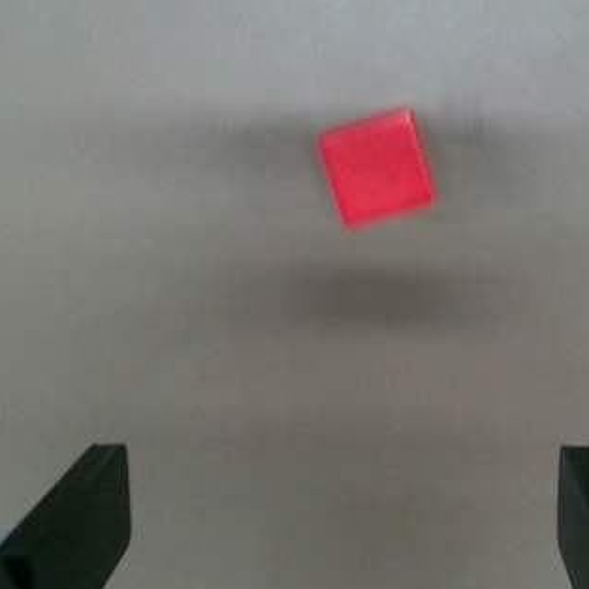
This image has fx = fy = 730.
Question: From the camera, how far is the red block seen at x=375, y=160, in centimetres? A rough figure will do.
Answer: 38cm

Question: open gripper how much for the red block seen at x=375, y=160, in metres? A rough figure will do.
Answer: 0.05m

